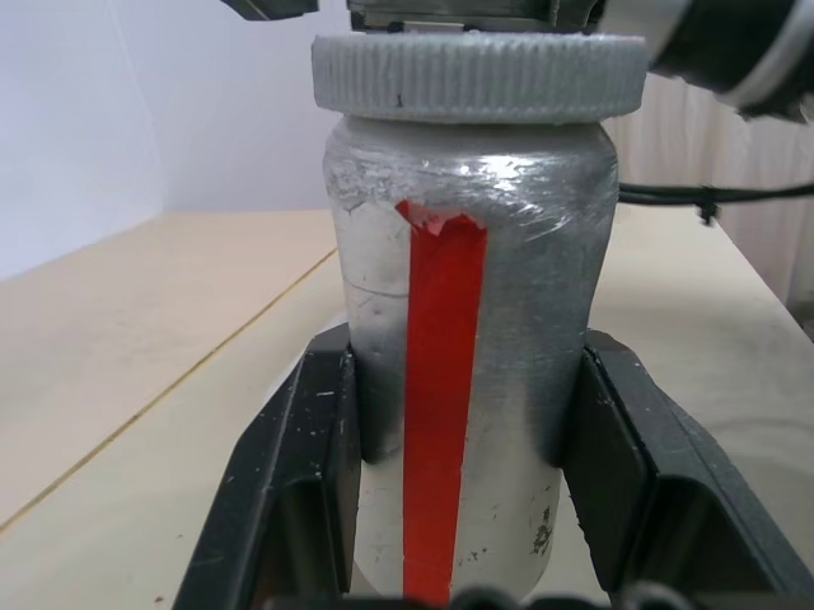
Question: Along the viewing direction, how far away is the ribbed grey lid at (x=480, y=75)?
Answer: 0.056 m.

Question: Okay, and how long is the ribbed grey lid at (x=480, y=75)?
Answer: 0.043 m.

